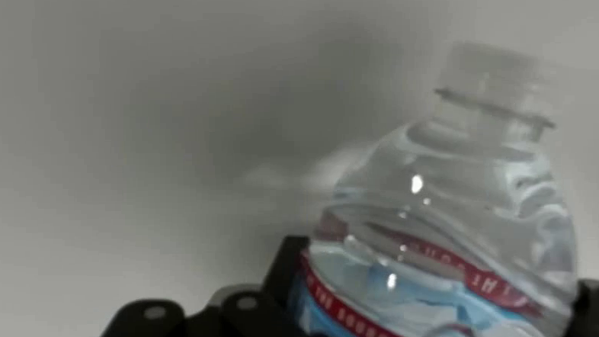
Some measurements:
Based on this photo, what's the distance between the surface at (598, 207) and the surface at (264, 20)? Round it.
Roughly 12 cm.
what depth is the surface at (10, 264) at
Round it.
Roughly 18 cm.
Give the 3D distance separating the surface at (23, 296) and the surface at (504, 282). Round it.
Roughly 15 cm.
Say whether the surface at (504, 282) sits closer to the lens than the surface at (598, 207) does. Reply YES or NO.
YES.
